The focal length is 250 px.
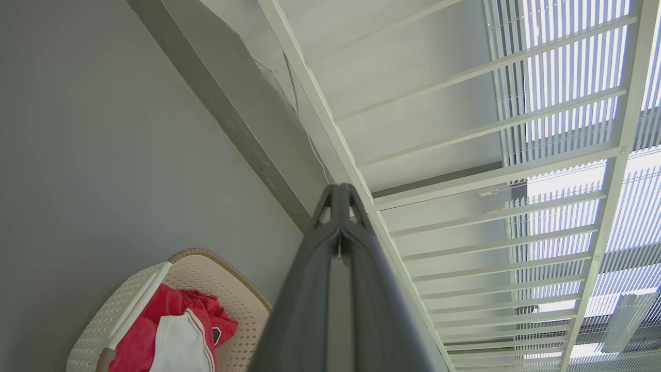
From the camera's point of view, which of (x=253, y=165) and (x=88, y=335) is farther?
(x=253, y=165)

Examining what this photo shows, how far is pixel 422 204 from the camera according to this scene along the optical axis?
1.183 metres

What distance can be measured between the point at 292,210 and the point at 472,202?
2.563ft

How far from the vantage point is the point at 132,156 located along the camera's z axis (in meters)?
0.471

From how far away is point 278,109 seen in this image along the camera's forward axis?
2.910 ft

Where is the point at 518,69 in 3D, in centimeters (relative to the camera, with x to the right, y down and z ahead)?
(56.0, -32.3, 72.5)

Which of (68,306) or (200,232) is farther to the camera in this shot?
(200,232)

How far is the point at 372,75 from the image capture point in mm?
931

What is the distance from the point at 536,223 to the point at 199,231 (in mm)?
1215

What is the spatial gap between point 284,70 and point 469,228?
1.004 meters

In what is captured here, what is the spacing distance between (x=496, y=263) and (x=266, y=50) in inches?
53.55

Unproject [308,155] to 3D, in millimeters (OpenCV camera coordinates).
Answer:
(-84, -92, 1009)

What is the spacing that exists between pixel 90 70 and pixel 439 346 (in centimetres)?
202.3

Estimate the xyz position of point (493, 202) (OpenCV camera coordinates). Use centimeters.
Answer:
(69.4, 10.4, 105.3)

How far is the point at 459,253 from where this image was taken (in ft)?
3.612

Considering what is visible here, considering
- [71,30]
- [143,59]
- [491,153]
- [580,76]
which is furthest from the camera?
[491,153]

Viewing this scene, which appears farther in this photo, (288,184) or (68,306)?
(288,184)

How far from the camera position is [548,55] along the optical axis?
69.2 centimetres

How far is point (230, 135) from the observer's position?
715 millimetres

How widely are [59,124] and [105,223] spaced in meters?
0.172

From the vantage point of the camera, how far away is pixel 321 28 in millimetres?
830

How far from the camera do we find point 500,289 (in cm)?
122.8

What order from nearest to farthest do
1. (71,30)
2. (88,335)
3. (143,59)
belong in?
(88,335) < (71,30) < (143,59)
